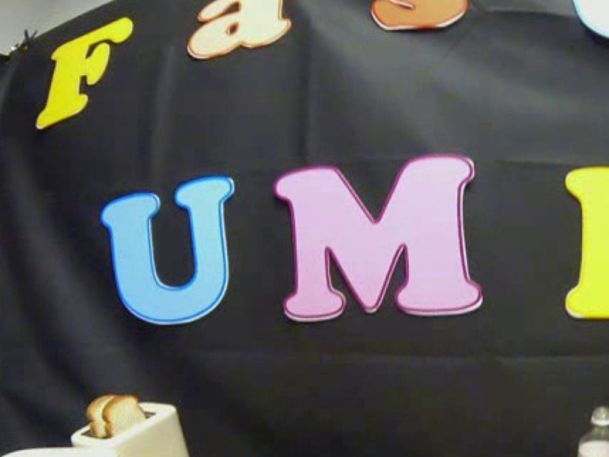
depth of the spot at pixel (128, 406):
0.72 m
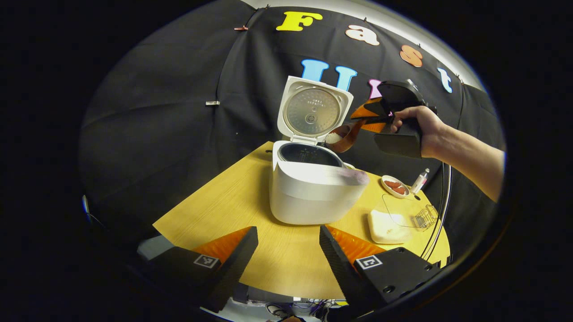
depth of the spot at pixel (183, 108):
0.57 m
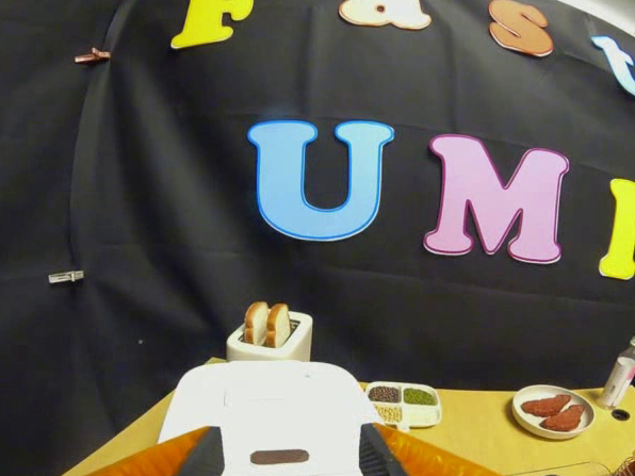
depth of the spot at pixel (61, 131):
0.67 m
